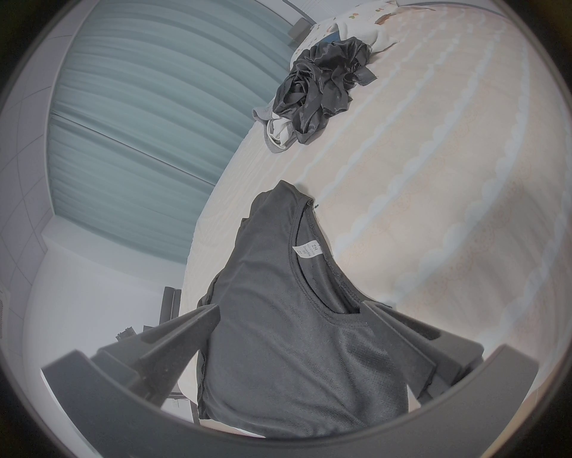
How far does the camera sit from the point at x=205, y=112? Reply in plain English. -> Maybe 1.064 m.
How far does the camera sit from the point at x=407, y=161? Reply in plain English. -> Maybe 0.131 m.
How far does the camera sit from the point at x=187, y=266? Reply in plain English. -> Maybe 1.063 m.
